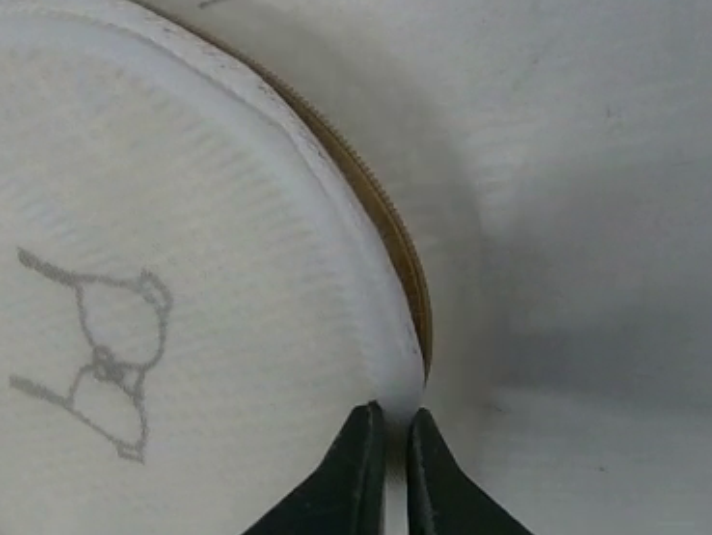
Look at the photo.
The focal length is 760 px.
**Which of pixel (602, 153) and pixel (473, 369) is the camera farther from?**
pixel (473, 369)

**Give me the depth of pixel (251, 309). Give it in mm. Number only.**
162

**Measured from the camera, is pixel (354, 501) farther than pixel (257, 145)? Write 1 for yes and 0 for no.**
0

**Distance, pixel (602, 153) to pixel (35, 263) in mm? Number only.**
129

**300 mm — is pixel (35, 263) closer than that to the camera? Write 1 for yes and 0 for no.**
1

